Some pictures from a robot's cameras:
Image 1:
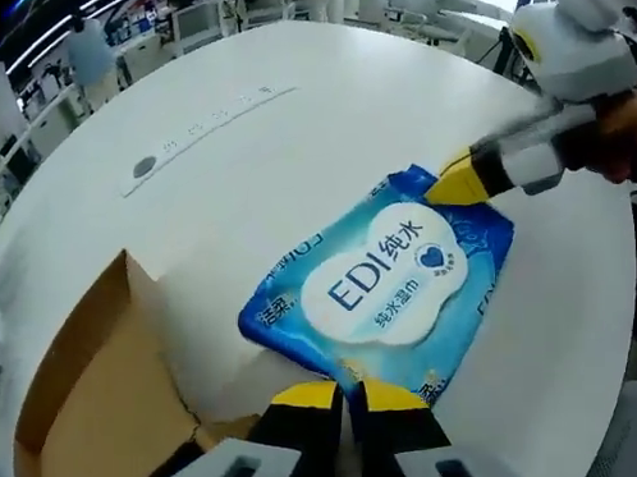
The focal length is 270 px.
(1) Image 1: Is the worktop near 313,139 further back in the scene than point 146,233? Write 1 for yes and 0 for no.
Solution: 1
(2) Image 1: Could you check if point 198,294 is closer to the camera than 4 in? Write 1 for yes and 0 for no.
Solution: 0
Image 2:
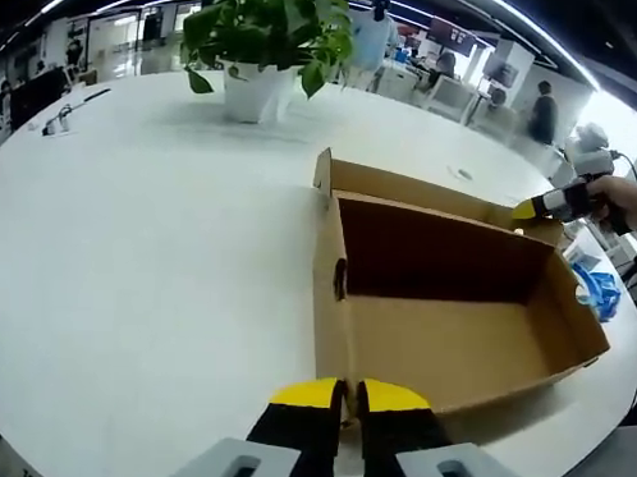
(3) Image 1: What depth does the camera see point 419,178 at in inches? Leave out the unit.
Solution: 7.3
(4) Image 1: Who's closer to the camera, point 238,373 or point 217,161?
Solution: point 238,373
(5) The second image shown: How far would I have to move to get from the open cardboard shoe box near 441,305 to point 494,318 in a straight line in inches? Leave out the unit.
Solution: 2.9
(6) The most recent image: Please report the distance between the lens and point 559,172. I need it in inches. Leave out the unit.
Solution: 117.7
